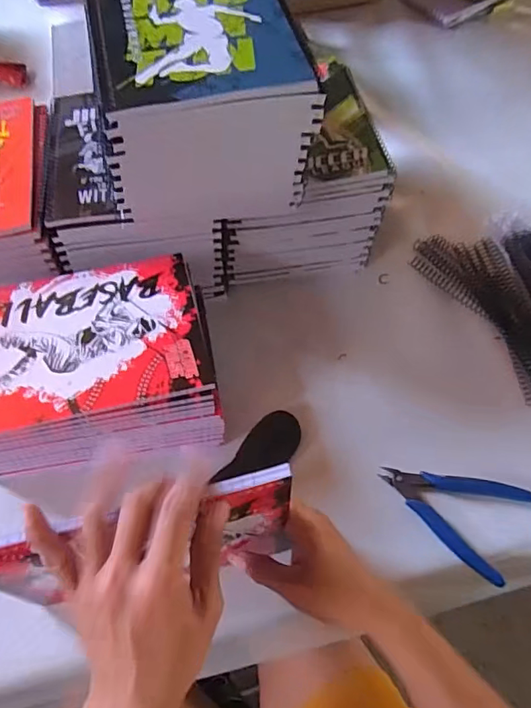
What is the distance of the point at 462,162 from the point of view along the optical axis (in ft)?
2.24

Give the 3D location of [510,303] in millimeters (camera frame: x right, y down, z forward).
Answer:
(253, -50, 525)

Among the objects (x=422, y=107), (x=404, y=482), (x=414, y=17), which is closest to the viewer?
(x=404, y=482)

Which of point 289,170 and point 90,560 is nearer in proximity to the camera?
point 90,560

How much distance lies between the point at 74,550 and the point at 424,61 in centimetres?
82.2

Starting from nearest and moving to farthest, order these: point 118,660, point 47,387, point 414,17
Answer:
1. point 118,660
2. point 47,387
3. point 414,17

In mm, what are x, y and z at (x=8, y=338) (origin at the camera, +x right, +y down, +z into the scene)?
(-215, -12, 412)

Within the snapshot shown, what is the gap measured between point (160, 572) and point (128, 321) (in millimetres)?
237

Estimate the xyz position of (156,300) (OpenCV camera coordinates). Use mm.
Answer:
(-96, -45, 437)

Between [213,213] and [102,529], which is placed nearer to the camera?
[102,529]

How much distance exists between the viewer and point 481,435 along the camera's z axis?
45.1 centimetres

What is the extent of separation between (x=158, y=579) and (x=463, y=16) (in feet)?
3.07

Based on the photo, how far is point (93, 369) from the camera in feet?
1.30

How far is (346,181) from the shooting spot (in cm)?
48.3

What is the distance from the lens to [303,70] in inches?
14.45

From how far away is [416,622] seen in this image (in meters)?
0.32

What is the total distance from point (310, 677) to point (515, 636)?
0.75m

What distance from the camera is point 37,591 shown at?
31.3cm

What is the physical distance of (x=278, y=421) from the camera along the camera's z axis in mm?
525

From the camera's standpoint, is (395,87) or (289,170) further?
(395,87)

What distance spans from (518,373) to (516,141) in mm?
382

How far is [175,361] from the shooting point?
15.74 inches

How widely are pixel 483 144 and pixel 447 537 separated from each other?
546 mm
